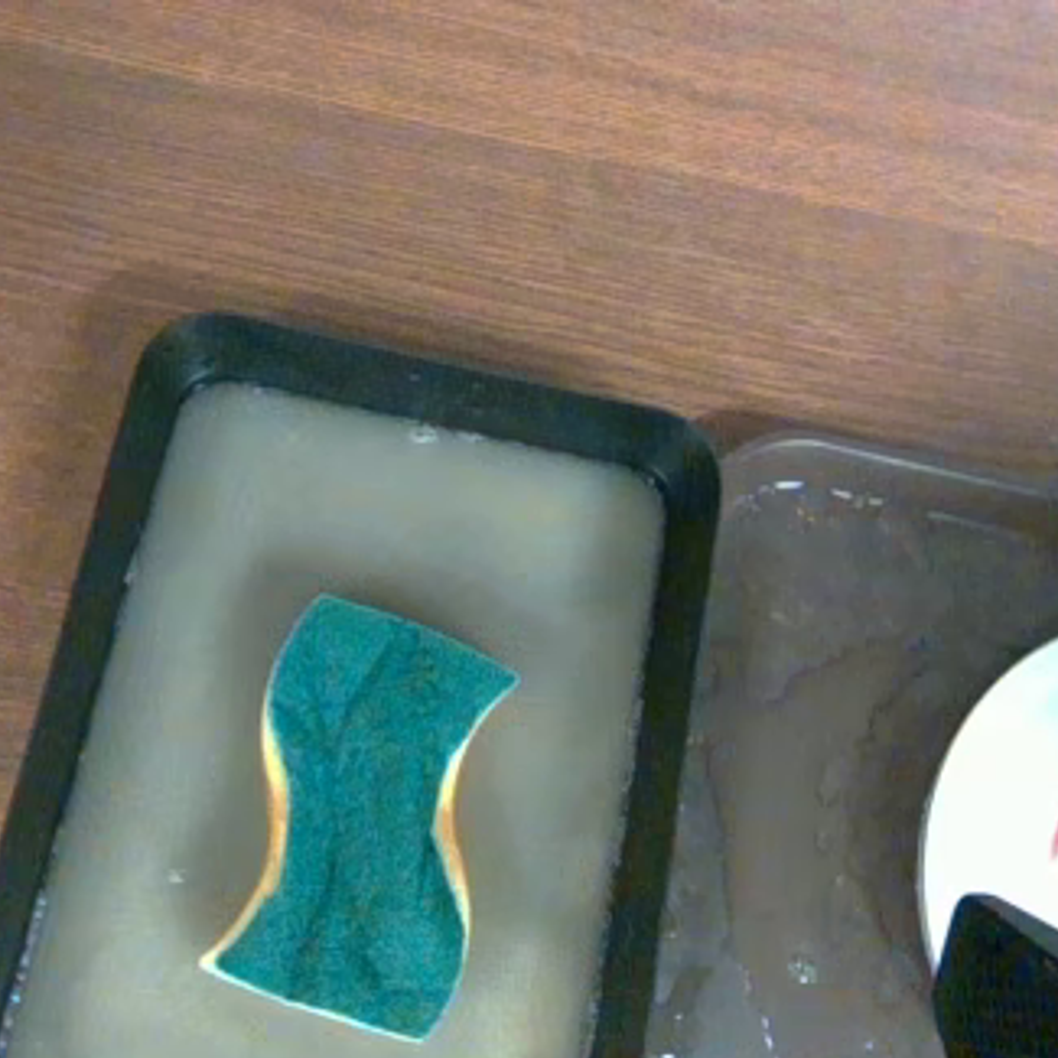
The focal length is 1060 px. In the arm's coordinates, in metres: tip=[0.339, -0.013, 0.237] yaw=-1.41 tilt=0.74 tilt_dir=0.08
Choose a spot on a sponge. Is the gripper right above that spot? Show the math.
Sponge: pixel (346, 939)
Going straight down, the gripper lands at: (360, 916)
Offset right in the picture ≈ -0.003 m
Offset up in the picture ≈ -0.007 m
Picture right, in the arm's axes = (cos(yaw), sin(yaw)) = (cos(-1.41), sin(-1.41)) = (0.160, -0.987)
Picture up, in the arm's axes = (-sin(yaw), cos(yaw)) = (0.987, 0.160)
Move = offset right × picture right + offset up × picture up = -0.003 × (0.160, -0.987) + (-0.007) × (0.987, 0.160) = (-0.007, 0.002) m
New position = tip + move = (0.339, -0.013) + (-0.007, 0.002) = (0.332, -0.011) m
Distance to move = √((-0.007)² + 0.002²) = 0.007 m
Lined up (within 0.02 m)? 0.007 < 0.02, so yes
